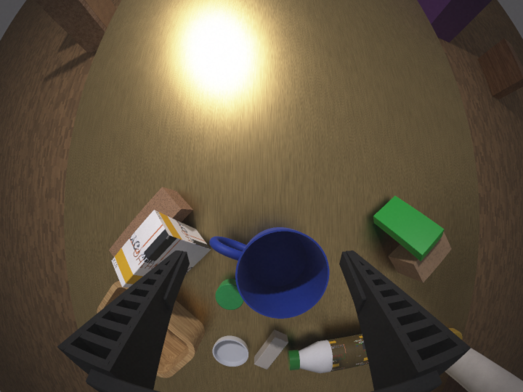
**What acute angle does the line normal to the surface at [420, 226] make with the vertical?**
49 deg.

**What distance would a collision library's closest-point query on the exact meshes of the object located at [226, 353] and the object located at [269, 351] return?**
0.010 meters.

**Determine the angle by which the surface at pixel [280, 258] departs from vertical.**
90 deg.

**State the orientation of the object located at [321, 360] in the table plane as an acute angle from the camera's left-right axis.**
2 deg.

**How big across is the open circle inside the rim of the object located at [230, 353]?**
0.047 meters.

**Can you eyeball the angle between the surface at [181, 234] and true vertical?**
0 deg.

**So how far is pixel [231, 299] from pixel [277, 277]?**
0.065 meters.

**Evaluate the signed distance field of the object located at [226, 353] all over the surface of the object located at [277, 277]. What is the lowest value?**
0.089 meters.

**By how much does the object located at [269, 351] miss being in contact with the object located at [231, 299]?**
0.063 meters.

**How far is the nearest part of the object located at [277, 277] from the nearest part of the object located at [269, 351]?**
0.063 meters.

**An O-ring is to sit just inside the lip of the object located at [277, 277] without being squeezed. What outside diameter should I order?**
0.083 meters.

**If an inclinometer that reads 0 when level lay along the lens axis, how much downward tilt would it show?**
85 deg.

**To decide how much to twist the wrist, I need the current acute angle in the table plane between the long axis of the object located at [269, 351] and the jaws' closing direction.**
60 deg.

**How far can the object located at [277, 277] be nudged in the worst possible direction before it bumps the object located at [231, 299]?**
0.016 meters.

